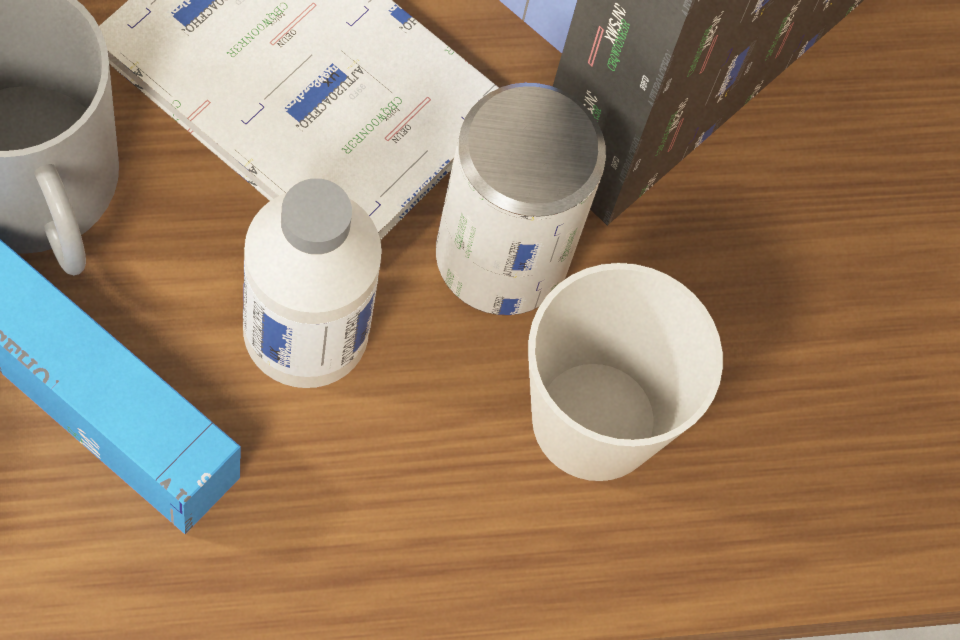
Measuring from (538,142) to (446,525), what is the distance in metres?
0.188

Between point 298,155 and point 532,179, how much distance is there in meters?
0.160

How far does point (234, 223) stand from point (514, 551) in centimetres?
21.2

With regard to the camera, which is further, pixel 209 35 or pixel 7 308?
pixel 209 35

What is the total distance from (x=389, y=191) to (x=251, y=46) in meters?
0.104

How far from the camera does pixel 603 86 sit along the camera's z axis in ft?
3.303

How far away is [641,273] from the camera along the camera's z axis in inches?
39.27

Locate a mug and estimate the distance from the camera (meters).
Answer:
[42,107], 1.089 meters

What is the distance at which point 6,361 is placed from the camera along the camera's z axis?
1012 mm

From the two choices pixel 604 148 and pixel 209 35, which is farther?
pixel 209 35

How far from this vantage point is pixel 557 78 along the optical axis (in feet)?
3.399

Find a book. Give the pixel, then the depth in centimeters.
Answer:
[305, 91], 109.7 centimeters

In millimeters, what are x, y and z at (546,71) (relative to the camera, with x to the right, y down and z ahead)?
(34, -127, 1131)

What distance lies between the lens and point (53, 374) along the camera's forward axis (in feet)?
3.255

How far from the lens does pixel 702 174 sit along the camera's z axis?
1.118 m

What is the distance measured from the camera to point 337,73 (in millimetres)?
1102

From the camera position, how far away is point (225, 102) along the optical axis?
3.574ft

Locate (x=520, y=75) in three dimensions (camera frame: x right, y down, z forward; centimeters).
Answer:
(2.1, -12.5, 112.9)
